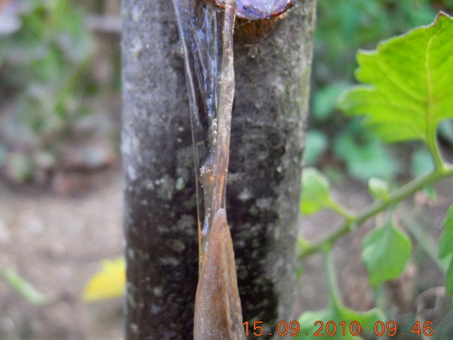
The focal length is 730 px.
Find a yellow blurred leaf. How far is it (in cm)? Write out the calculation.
Location: (107, 281)
Edge pixels: (87, 301), (124, 263)
Apparent size = √((124 - 87)² + (301 - 263)²) = 53 px
Actual size ≈ 2.6 cm
Depth = focal length × actual size / apparent size = 730 × 2.6 / 53 = 35.8 cm
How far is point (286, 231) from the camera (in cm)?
24.3
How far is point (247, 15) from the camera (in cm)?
20.7
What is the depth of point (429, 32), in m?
0.228
